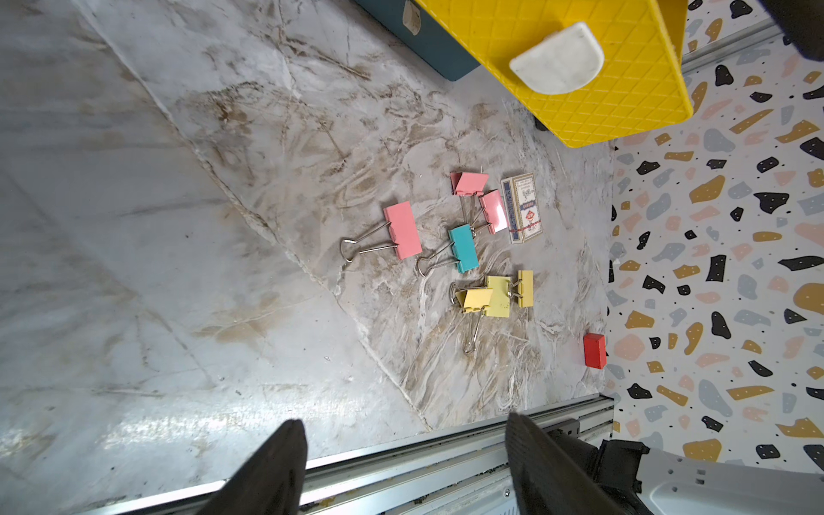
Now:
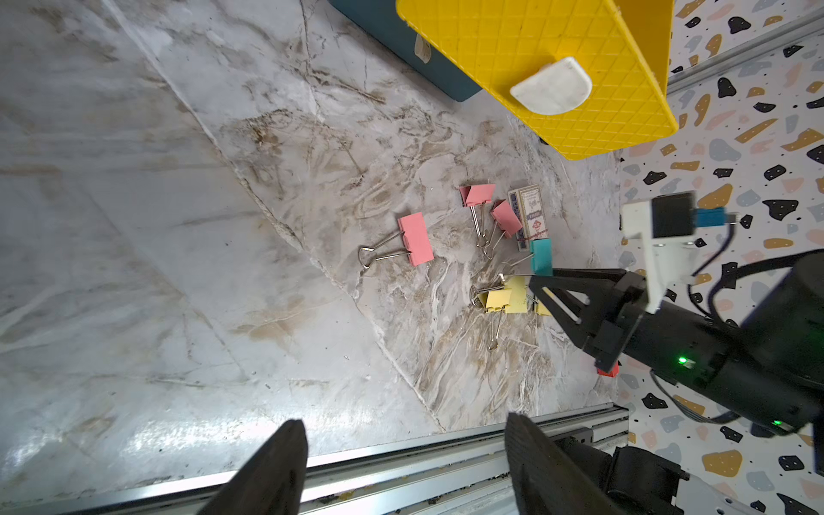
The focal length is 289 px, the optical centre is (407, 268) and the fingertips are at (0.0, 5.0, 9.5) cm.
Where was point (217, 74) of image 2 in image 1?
[171, 37]
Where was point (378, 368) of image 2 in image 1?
[361, 368]
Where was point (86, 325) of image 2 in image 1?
[14, 332]
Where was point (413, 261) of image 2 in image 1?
[400, 254]
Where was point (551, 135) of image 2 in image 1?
[552, 119]
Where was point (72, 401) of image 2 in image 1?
[3, 420]
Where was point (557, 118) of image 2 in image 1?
[560, 98]
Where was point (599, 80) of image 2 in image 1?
[612, 54]
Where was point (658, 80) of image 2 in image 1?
[677, 55]
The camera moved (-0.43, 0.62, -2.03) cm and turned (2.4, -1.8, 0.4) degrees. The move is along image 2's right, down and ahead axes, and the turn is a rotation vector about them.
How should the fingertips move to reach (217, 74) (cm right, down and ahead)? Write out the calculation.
In image 1: (171, 37)
Lens distortion: small
Without the rotation = (171, 37) rotated by (-2.4, 1.8, -0.4) degrees = (191, 63)
Disparity in x = 191 - 217 = -26 px
Pixels from centre = 191 - 407 = -216 px
Depth = (focal length * move right - pixels from centre * move ahead) / disparity = (289 * (-0.43) - (-216) * (-2.03)) / (-26) = (-124.27 - 438.48) / (-26) = -562.75 / (-26) = 21.6 cm
Right of the camera ≈ -14.2 cm
Down from the camera ≈ -13.6 cm
From the fingertips = (right, down, depth) - fingertips = (-14.2, -13.6, 21.6) - (0.0, 5.0, 9.5) = (-14.2, -18.6, 12.1) cm
Between the fingers? no
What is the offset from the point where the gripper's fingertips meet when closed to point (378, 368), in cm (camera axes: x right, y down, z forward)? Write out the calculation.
In image 1: (361, 368)
Lens distortion: small
Without the rotation = (361, 368) rotated by (-2.4, 1.8, -0.4) degrees = (370, 382)
Disparity in y = 382 - 368 = 14 px
Pixels from centre = 382 - 268 = 114 px
Depth = (focal length * move down - pixels from centre * move ahead) / disparity = (289 * 0.62 - 114 * (-2.03)) / 14 = (179.18 - (-231.42)) / 14 = 410.6 / 14 = 29.3 cm
Right of the camera ≈ -2.9 cm
Down from the camera ≈ 9.5 cm
From the fingertips = (right, down, depth) - fingertips = (-2.9, 9.5, 29.3) - (0.0, 5.0, 9.5) = (-2.9, 4.5, 19.8) cm
Between the fingers? no
